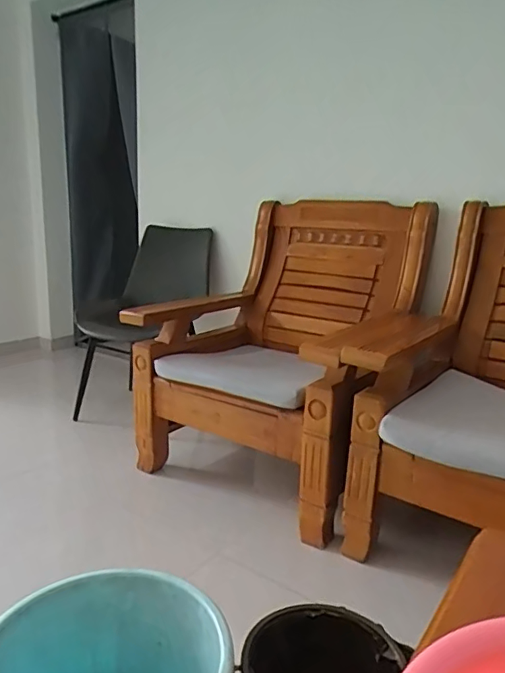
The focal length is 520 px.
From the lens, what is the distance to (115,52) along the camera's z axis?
1445 mm

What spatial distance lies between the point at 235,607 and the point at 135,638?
1.394 ft

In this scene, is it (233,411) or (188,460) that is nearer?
(233,411)

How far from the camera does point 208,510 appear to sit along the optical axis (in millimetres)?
1582

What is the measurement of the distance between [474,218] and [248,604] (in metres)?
1.247

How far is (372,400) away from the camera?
4.160ft

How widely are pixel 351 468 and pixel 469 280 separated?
699 millimetres

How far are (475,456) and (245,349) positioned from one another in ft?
3.318

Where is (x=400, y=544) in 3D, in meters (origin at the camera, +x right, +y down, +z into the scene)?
(0.398, 0.560, 1.406)

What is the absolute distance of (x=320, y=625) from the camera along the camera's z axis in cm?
95.1

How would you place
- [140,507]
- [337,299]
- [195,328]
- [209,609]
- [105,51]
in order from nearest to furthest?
[209,609], [105,51], [140,507], [337,299], [195,328]

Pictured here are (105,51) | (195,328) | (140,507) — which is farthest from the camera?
(195,328)

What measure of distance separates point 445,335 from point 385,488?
0.534 meters

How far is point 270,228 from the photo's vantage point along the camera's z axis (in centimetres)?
195.1

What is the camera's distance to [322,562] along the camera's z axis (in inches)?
53.09

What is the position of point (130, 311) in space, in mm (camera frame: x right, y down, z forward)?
(-395, -82, 1696)

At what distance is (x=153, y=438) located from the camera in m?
1.764

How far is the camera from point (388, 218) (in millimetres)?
1754

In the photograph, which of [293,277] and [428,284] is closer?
[428,284]

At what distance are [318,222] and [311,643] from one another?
137.2cm

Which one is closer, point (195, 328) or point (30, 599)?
point (30, 599)

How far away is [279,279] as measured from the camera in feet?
6.442

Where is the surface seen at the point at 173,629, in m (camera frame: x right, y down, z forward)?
(-0.129, 0.475, 0.846)
